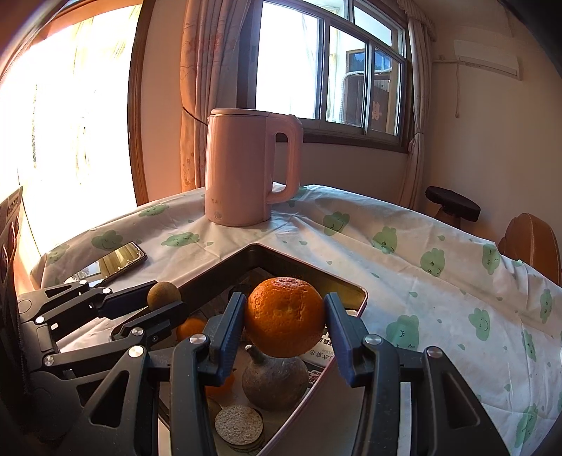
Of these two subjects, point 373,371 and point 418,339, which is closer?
point 373,371

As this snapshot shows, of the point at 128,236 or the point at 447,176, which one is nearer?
the point at 128,236

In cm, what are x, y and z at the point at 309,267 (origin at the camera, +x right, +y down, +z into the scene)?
(2.8, 2.8, 22.8)

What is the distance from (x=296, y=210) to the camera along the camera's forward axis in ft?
1.399

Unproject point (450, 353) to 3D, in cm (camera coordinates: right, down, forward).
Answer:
(18.4, 12.3, 16.0)

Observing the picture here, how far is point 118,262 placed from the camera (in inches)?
10.26

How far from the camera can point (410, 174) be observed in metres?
1.875

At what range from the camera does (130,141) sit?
0.722 m

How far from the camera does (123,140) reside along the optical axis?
0.712 metres

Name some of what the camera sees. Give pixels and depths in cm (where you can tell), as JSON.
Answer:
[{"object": "round biscuit", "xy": [239, 424]}, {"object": "stemmed fruit", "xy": [274, 381], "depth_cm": 11.7}, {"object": "dark stool", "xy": [453, 203], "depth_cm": 139.4}, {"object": "large orange", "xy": [285, 317], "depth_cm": 9.8}, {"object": "tin", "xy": [313, 272], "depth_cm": 22.8}]

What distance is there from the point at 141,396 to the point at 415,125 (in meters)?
2.433

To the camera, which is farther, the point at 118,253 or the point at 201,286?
the point at 118,253

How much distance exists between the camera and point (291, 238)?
14.09 inches

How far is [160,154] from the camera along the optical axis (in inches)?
32.47

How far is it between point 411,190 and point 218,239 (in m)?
2.192

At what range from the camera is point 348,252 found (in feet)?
1.060

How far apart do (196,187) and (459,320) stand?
0.992 meters

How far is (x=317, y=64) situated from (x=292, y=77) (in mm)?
245
